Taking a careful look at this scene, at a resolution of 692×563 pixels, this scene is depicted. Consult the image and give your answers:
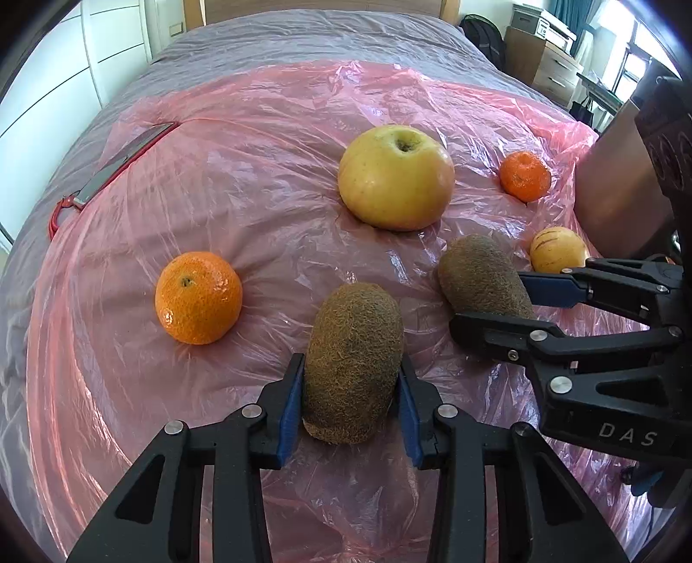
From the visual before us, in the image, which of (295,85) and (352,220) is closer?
(352,220)

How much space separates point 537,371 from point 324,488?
0.095m

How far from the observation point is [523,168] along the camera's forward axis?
0.164m

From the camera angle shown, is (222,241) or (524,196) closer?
(222,241)

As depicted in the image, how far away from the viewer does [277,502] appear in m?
0.082

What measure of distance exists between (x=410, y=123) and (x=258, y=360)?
0.714 feet

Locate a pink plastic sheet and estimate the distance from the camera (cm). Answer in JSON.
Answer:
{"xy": [259, 182], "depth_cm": 15.6}

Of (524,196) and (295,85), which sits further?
(295,85)

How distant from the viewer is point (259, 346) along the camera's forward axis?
0.392 ft

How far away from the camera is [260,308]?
0.419 ft

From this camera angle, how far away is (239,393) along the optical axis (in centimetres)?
10.7

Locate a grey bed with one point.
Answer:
[302, 39]

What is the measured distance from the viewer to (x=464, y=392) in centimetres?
11.3

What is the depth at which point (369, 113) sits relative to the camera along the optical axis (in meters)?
0.190

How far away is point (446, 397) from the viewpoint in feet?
0.367

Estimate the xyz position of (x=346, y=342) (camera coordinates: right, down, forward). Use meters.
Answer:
(0.000, 0.018, 0.098)

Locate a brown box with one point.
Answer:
(613,190)

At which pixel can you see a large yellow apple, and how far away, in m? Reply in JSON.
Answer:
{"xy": [396, 175], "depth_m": 0.127}

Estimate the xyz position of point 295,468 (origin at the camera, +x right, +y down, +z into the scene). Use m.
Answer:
(-0.022, 0.075, 0.094)

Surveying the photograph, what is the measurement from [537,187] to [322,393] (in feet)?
0.723

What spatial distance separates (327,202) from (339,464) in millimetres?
143
